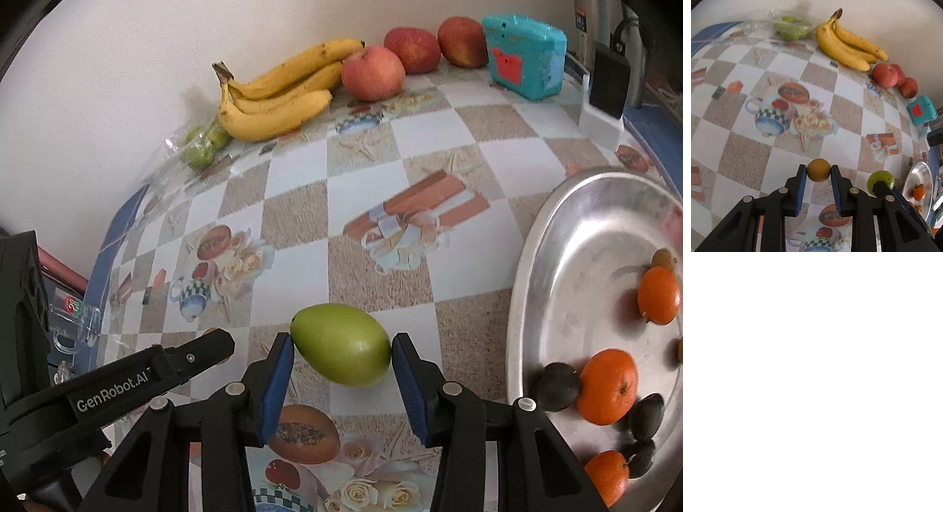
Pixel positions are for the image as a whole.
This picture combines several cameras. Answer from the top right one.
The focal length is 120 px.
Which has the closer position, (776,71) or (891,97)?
(776,71)

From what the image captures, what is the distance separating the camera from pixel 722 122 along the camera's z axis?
13.3cm

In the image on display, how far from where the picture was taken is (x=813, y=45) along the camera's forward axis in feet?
0.87

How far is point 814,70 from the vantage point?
0.721ft

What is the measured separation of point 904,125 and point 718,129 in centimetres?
40.8

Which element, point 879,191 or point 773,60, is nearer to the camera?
point 879,191

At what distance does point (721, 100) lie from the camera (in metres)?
0.14

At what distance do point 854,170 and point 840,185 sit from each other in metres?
0.10

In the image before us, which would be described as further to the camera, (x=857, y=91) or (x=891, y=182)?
(x=857, y=91)

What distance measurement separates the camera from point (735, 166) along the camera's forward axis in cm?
12.0

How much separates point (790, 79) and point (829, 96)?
74 mm

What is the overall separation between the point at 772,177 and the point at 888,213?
132mm

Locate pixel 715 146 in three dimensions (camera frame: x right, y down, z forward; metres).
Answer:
(-0.140, 0.024, 0.118)

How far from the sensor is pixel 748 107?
15.4cm

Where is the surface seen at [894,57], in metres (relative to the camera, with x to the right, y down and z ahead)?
(0.276, -0.254, 0.307)

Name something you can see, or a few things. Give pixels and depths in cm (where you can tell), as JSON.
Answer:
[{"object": "small round brown-yellow fruit", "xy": [818, 169], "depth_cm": 10.7}, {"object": "teal box", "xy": [922, 110]}]

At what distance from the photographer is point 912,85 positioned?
0.29m

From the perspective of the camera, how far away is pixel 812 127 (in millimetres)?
176
